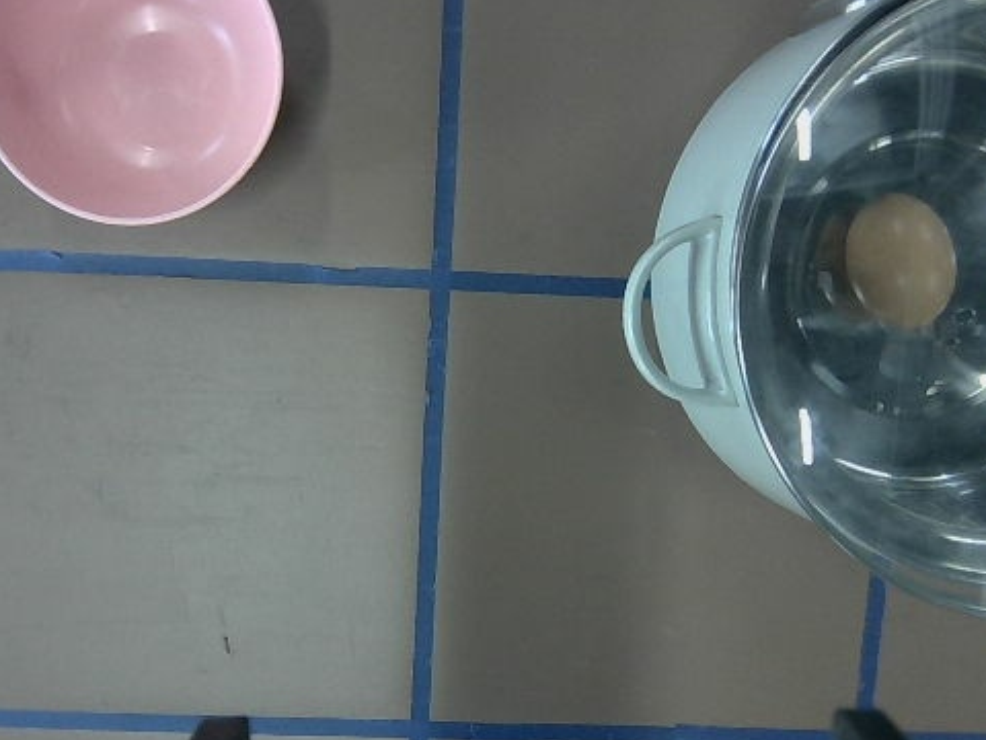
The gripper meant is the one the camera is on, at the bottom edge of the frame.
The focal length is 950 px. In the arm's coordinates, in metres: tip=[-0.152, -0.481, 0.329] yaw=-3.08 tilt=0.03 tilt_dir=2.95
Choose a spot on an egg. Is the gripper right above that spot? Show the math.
Egg: pixel (898, 241)
Going straight down, the gripper lands at: (466, 433)
Error right in the picture ≈ 0.184 m
Error up in the picture ≈ 0.093 m
Picture right, in the arm's axes = (cos(yaw), sin(yaw)) = (cos(-3.08), sin(-3.08)) = (-0.998, -0.062)
Picture up, in the arm's axes = (-sin(yaw), cos(yaw)) = (0.062, -0.998)
Move = error right × picture right + error up × picture up = 0.184 × (-0.998, -0.062) + 0.093 × (0.062, -0.998) = (-0.178, -0.104) m
New position = tip + move = (-0.152, -0.481) + (-0.178, -0.104) = (-0.330, -0.585) m
Length of the move = √((-0.178)² + (-0.104)²) = 0.206 m
Lined up (within 0.02 m)? 0.206 ≥ 0.02, so no
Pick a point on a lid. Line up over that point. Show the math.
Lid: pixel (935, 430)
Going straight down, the gripper lands at: (466, 433)
Error right in the picture ≈ 0.215 m
Error up in the picture ≈ 0.008 m
Picture right, in the arm's axes = (cos(yaw), sin(yaw)) = (cos(-3.08), sin(-3.08)) = (-0.998, -0.062)
Picture up, in the arm's axes = (-sin(yaw), cos(yaw)) = (0.062, -0.998)
Move = error right × picture right + error up × picture up = 0.215 × (-0.998, -0.062) + 0.008 × (0.062, -0.998) = (-0.214, -0.021) m
New position = tip + move = (-0.152, -0.481) + (-0.214, -0.021) = (-0.366, -0.502) m
Length of the move = √((-0.214)² + (-0.021)²) = 0.215 m
Lined up before moving (within 0.02 m)? 0.215 ≥ 0.02, so no
